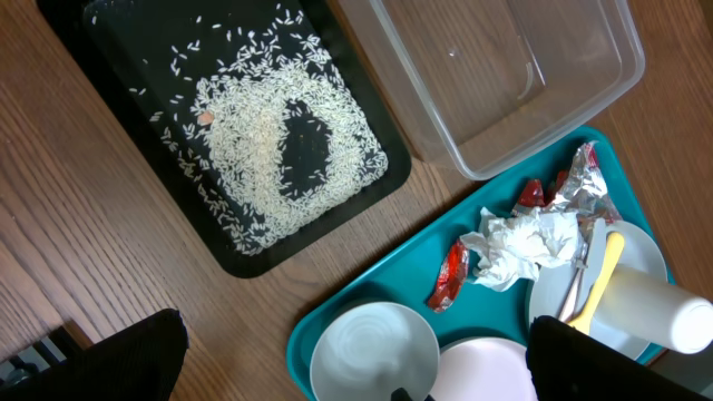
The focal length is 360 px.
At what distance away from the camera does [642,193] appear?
42.7 centimetres

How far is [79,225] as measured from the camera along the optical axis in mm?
308

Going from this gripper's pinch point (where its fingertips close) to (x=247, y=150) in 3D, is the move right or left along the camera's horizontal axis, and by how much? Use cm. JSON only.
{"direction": "left", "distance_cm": 9.8}

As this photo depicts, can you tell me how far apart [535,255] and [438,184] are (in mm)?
116

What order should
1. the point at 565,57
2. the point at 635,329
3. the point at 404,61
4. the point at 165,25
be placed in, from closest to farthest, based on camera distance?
the point at 404,61 < the point at 165,25 < the point at 565,57 < the point at 635,329

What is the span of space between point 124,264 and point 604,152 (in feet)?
1.62

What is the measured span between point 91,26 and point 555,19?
404mm

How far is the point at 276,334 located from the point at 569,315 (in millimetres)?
323

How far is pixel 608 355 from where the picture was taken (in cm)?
7.0

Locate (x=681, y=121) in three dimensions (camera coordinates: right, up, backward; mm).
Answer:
(388, 95, -429)

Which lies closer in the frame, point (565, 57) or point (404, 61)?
point (404, 61)

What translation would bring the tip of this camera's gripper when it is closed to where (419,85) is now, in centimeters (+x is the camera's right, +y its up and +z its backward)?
(4.5, 11.6, -16.0)

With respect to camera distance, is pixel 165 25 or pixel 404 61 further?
pixel 165 25

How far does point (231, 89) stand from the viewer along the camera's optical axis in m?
0.32

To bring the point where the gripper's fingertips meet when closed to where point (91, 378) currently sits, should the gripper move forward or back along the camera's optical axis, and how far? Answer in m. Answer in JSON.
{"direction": "back", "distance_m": 0.032}

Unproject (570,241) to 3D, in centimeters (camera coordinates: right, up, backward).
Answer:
(20.4, -3.8, -34.3)

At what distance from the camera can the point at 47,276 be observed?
0.31m

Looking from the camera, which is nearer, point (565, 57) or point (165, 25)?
point (165, 25)

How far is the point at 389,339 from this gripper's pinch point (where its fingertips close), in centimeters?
29.9

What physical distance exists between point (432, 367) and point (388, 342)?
5.1 cm

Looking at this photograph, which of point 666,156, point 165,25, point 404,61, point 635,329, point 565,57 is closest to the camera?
point 404,61

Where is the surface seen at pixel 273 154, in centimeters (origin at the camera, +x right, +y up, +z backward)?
(-7.7, 4.3, -33.1)

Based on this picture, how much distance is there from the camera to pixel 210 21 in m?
0.31

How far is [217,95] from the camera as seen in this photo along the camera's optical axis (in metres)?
0.32

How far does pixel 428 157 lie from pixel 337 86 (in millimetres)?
111

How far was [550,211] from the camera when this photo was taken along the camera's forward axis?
1.154 ft

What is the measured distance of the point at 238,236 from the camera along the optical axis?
333 millimetres
